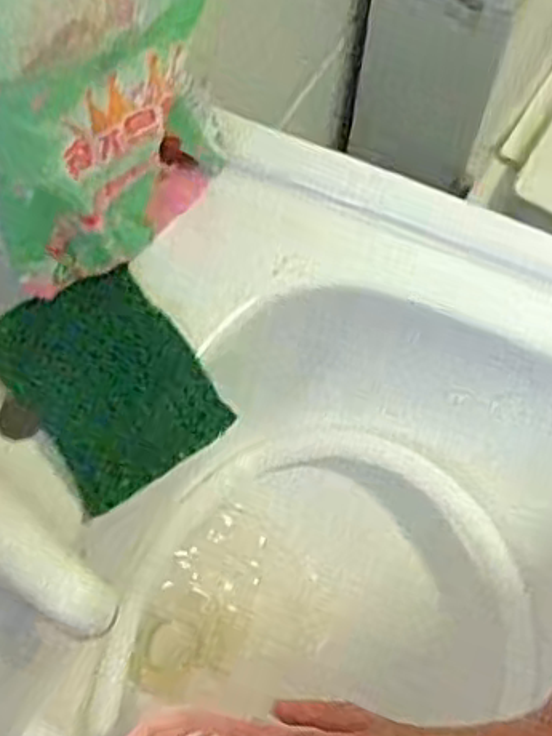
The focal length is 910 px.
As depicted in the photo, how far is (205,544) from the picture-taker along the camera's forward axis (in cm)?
56.8

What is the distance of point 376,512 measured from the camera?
0.561 meters

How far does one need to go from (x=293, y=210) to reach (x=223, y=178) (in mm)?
42

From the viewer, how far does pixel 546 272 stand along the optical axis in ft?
1.650

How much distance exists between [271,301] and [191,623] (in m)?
0.210

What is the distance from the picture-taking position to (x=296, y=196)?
510 mm

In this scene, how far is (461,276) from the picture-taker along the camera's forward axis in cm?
50.4

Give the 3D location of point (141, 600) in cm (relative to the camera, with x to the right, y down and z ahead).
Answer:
(-8.2, 14.3, 55.6)

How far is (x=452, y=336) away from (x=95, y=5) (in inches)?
9.76

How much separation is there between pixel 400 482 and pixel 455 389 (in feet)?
0.221

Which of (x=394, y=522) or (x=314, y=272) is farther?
(x=394, y=522)

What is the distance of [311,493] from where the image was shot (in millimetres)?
565

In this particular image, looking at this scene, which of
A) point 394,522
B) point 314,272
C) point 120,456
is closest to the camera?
point 120,456

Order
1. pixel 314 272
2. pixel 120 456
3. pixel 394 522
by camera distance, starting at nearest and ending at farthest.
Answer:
pixel 120 456
pixel 314 272
pixel 394 522

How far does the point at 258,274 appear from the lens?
502mm

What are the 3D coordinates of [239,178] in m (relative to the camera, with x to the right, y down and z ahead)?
(-0.020, -0.102, 0.504)

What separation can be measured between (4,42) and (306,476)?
294mm

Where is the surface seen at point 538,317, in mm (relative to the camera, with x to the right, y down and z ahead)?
(144, -27, 500)

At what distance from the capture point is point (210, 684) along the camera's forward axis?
55.1 centimetres

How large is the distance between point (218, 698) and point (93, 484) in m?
0.184

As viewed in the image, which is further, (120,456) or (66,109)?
(120,456)

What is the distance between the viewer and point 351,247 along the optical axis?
0.507m
